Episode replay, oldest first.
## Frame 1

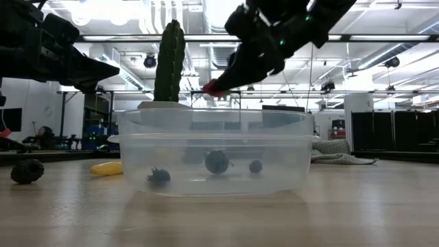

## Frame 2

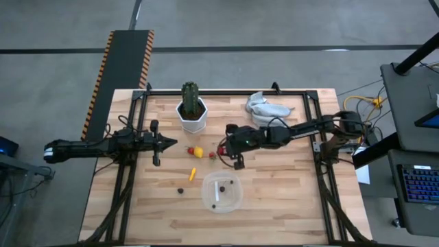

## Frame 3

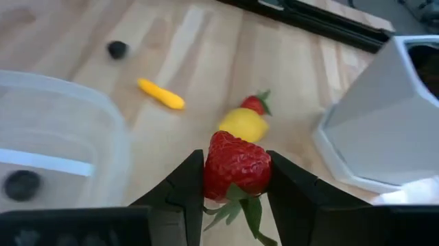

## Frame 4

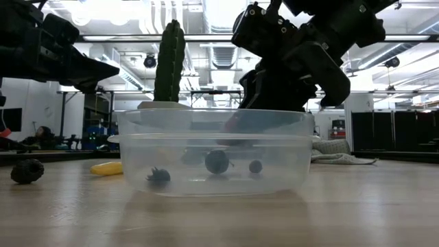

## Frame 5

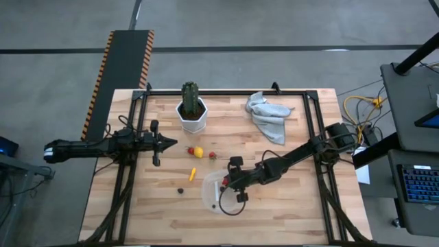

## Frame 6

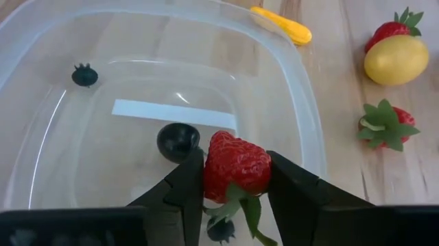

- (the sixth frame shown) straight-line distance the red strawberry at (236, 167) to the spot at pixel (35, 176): 4.9 inches
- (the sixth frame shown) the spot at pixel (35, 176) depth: 5.3 inches
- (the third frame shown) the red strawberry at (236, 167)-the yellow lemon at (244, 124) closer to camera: the red strawberry
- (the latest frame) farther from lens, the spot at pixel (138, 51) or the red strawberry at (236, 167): the spot at pixel (138, 51)
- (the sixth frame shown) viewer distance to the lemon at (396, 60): 7.3 inches
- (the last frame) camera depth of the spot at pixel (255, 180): 3.6 inches
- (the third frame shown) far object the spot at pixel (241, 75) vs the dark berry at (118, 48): the spot at pixel (241, 75)
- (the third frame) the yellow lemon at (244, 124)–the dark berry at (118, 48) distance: 7.4 inches
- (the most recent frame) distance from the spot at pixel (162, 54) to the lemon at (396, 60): 7.6 inches
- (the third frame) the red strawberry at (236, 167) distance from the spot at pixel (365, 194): 10.4 inches
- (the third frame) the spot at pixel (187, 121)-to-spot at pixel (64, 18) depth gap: 1.8 inches
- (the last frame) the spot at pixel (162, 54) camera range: 7.2 inches
